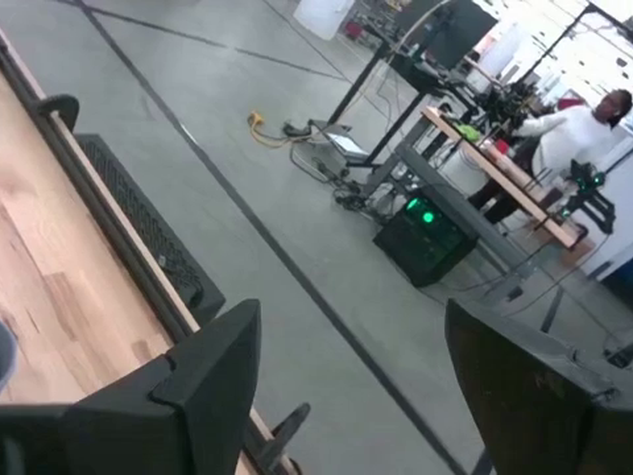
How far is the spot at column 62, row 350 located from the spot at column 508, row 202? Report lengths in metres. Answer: 2.78 m
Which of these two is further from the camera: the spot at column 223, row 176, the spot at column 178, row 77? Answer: the spot at column 178, row 77
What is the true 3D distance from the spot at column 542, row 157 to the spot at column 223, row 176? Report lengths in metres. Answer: 1.99 m
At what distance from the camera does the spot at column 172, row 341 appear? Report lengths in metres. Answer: 0.52 m
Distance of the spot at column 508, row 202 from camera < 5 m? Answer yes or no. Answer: yes
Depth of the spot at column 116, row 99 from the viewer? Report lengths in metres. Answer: 2.33 m
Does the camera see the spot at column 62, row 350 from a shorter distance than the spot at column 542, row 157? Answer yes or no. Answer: yes
